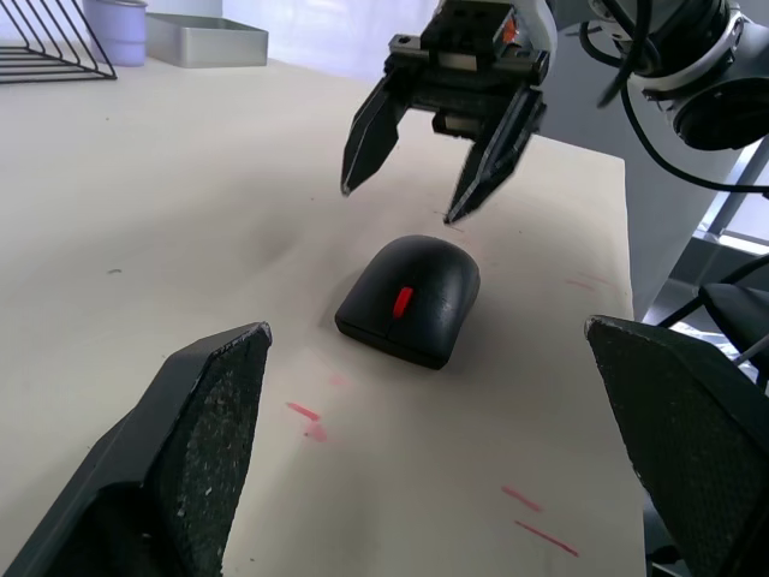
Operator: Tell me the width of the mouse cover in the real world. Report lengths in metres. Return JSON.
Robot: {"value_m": 0.059}
